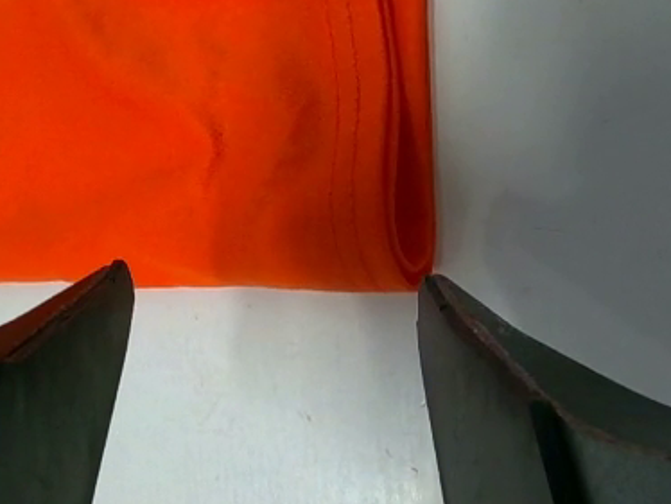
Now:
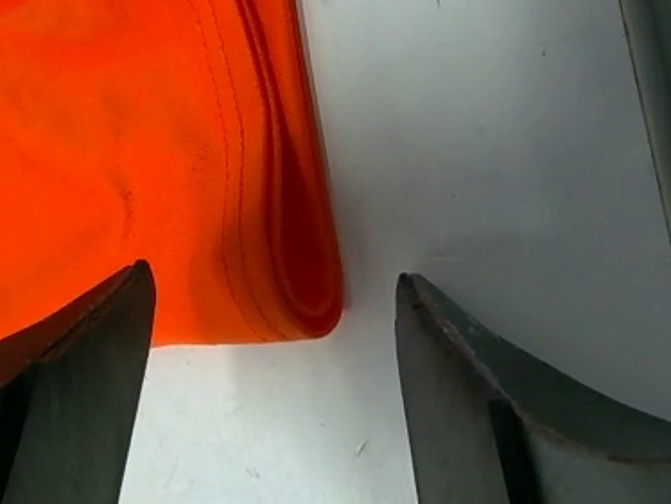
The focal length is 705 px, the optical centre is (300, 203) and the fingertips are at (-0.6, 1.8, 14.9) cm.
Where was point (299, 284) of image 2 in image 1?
[404, 240]
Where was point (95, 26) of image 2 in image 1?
out of view
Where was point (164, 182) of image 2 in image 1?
[262, 128]
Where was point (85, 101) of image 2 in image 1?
[181, 38]
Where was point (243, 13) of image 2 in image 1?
out of view
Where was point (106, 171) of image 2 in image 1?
[196, 109]
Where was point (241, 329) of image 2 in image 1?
[331, 276]
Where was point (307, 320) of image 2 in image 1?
[407, 273]
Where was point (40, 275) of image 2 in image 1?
[97, 204]
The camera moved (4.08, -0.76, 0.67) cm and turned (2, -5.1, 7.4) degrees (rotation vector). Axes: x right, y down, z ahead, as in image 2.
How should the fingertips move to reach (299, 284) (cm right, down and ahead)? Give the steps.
Match in image 1: (404, 240)
Lens distortion: small
Corrected for the turn = (404, 240) rotated by (-2, 5.1, -7.4) degrees = (475, 247)
Parallax in x = 475 − 299 = 176 px
Pixels from centre = 475 − 300 = 175 px
Depth = (focal length × move right − pixels from centre × move ahead) ÷ parallax = (705 × 4.08 − 175 × 0.67) ÷ 176 = (2876.4 − 117.25) ÷ 176 = 2759.15 ÷ 176 = 15.7 cm
Right of the camera = (x − centre x) × depth ÷ focal length = (299 − 300) × 15.7 ÷ 705 = 0.0 cm
Down from the camera = (y − centre y) × depth ÷ focal length = (284 − 203) × 15.7 ÷ 705 = 1.8 cm
From the fingertips = (right, down, depth) − fingertips = (0.0, 1.8, 15.7) − (-0.6, 1.8, 14.9) = (0.6, 0.0, 0.8) cm
If I closed now, would that point be between the fingertips? yes
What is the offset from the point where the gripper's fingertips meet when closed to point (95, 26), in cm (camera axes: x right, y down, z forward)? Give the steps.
Match in image 1: out of view, so can't triangulate
Depth by eye ≈ 19.9 cm
Right of the camera = (x − centre x) × depth ÷ focal length = (95 − 300) × 19.9 ÷ 705 = -5.8 cm
Down from the camera = (y − centre y) × depth ÷ focal length = (26 − 203) × 19.9 ÷ 705 = -5.0 cm
From the fingertips = (right, down, depth) − fingertips = (-5.8, -5.0, 19.9) − (-0.6, 1.8, 14.9) = (-5.2, -6.8, 5.0) cm
If I closed now, would that point be between the fingertips? no
